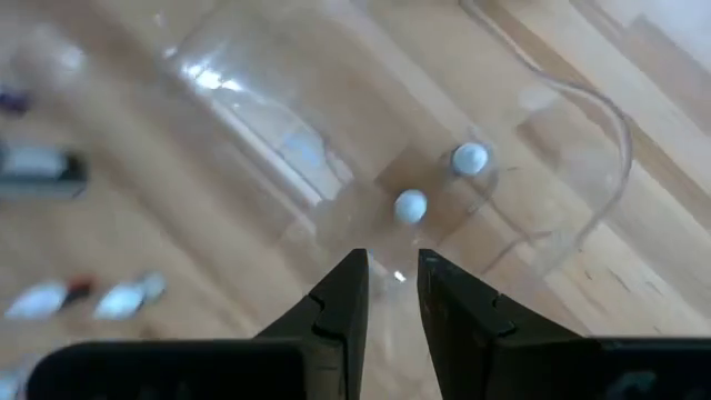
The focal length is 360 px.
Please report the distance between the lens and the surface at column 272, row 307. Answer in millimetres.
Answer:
It's about 255 mm away.
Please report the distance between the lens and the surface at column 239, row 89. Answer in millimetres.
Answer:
It's about 252 mm away.
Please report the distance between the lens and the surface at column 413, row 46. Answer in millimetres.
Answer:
It's about 247 mm away.
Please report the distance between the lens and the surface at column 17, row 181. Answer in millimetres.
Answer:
It's about 209 mm away.
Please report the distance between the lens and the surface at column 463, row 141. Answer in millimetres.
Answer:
It's about 248 mm away.
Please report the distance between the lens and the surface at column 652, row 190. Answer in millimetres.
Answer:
It's about 244 mm away.
